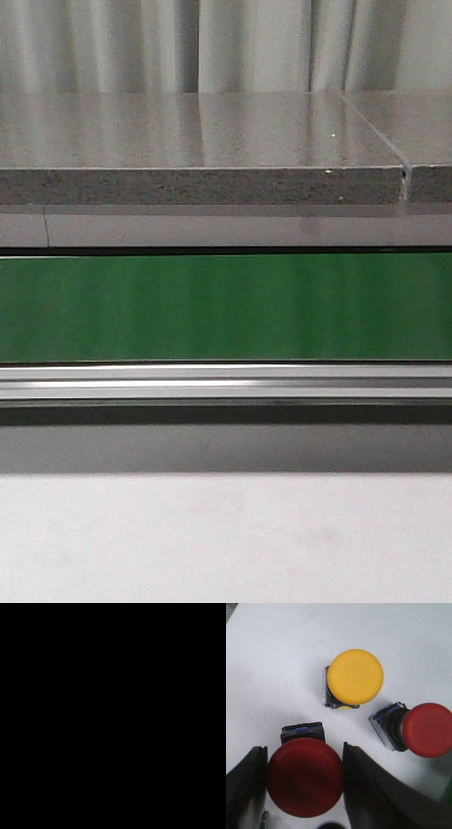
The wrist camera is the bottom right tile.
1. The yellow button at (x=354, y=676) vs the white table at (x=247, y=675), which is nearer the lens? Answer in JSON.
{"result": "yellow button"}
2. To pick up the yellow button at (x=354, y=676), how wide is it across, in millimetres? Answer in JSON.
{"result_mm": 38}
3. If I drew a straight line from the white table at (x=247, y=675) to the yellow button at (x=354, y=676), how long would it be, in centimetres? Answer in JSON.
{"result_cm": 11.6}
